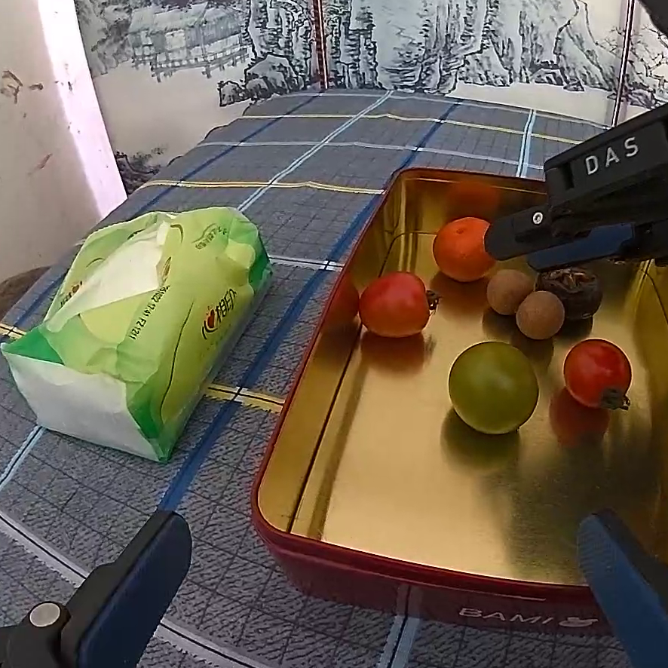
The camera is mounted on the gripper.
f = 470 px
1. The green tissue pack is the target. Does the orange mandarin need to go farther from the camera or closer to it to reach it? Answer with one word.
closer
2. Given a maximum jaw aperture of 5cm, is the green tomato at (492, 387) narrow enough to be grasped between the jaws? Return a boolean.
True
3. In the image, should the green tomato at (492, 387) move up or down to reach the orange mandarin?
up
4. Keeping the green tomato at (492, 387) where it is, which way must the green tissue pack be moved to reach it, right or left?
right
